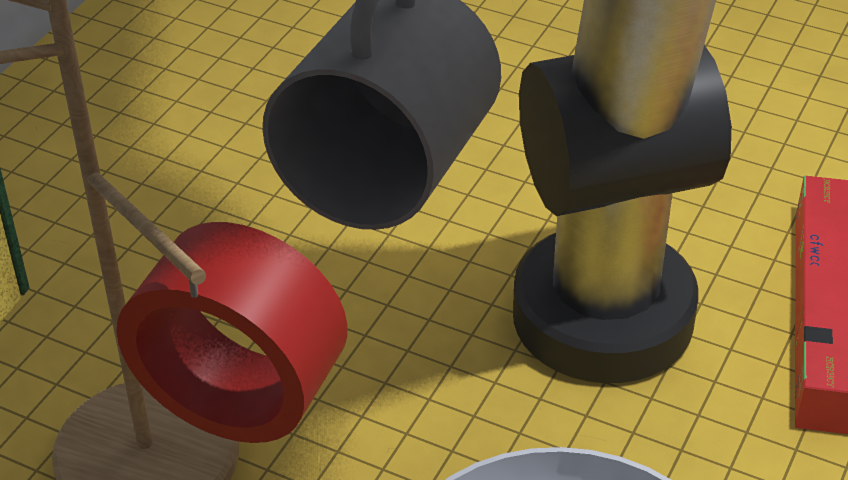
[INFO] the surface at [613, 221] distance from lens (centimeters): 90.3
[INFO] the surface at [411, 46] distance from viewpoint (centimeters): 75.5
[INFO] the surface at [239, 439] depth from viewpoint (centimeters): 74.7
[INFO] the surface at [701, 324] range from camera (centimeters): 100.3
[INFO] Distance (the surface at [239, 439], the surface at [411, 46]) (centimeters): 20.6
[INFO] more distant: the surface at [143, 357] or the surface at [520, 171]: surface at [520, 171]
